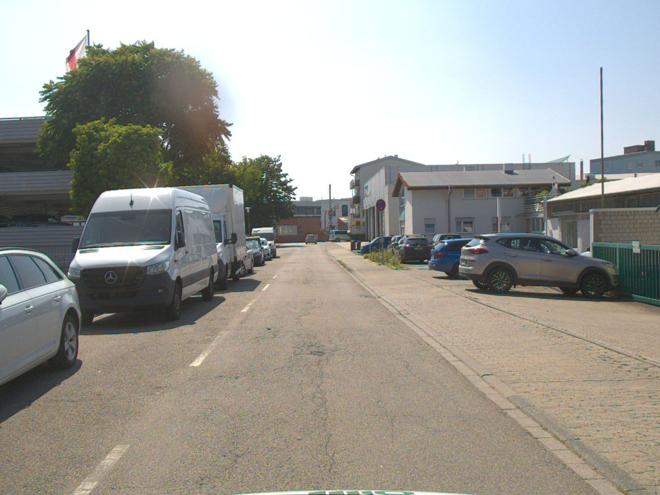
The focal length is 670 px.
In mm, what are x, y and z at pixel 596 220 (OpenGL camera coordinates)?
(8468, 836, -21204)

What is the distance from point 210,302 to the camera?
17049mm

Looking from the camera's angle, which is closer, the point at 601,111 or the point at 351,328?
the point at 351,328

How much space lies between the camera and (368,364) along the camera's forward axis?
8.78m

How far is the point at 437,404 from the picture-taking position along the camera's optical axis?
6.69 meters

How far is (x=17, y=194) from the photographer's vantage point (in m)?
40.1

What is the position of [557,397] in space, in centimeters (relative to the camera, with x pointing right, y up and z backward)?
(229, -144, -673)

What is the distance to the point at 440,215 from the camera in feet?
188

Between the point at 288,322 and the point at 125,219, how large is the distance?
3864mm

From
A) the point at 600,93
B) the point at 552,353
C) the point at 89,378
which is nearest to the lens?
the point at 89,378

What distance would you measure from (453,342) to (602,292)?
10.1m

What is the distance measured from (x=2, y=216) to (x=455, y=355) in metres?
51.1

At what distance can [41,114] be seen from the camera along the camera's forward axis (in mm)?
34729

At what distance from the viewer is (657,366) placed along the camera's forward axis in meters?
7.86

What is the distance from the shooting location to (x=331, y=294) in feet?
63.3

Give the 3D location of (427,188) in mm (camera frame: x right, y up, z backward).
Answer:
(8390, 4794, -57238)

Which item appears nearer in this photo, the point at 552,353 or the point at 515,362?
the point at 515,362

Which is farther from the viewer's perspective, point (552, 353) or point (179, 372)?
point (552, 353)

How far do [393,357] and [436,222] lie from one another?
48.8 metres

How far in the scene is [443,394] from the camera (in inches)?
278

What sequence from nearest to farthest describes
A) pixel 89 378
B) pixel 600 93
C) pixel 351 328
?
pixel 89 378, pixel 351 328, pixel 600 93

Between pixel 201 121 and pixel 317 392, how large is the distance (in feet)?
98.3

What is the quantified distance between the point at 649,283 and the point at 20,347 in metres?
16.1
